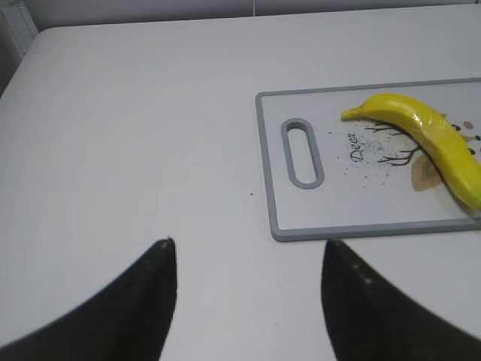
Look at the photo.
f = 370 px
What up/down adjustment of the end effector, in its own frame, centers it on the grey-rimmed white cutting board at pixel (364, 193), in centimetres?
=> The TCP, moving up or down in the gripper frame to center on the grey-rimmed white cutting board at pixel (364, 193), needs to go 9 cm down.
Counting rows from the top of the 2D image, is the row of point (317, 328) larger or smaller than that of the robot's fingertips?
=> The row number is larger for point (317, 328).
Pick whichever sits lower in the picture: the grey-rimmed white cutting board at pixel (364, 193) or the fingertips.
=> In the picture, the fingertips appear lower than the grey-rimmed white cutting board at pixel (364, 193).
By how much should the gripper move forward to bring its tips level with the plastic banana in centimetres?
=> About 33 cm.
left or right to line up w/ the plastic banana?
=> I'd say right.
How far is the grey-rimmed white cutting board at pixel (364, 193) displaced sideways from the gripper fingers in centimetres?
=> Roughly 13 cm to the right for the grey-rimmed white cutting board.
